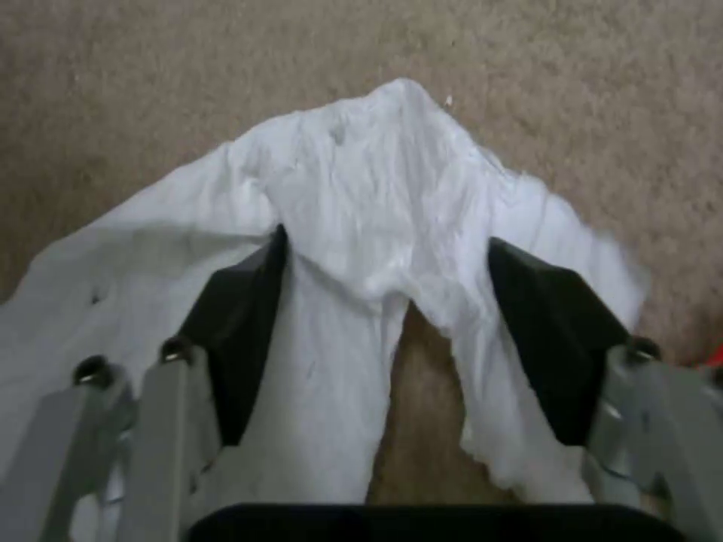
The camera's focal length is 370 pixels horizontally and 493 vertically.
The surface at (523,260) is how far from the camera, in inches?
4.3in
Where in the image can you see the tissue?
(376,203)
